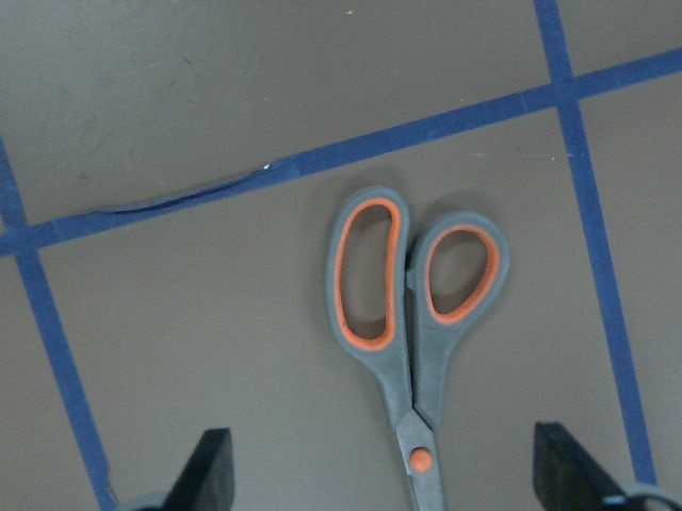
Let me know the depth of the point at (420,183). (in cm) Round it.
21 cm
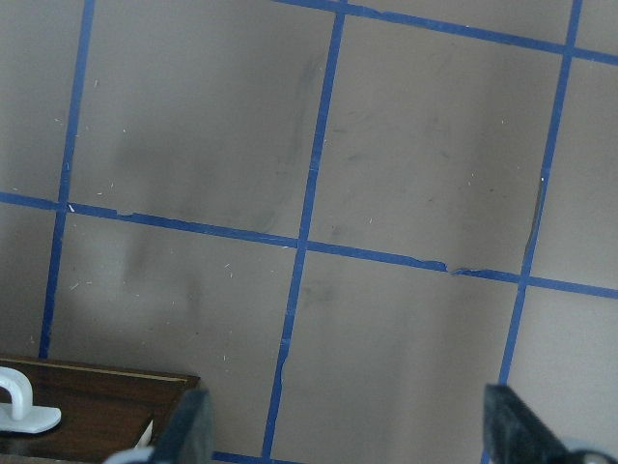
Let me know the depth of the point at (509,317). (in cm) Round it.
47 cm
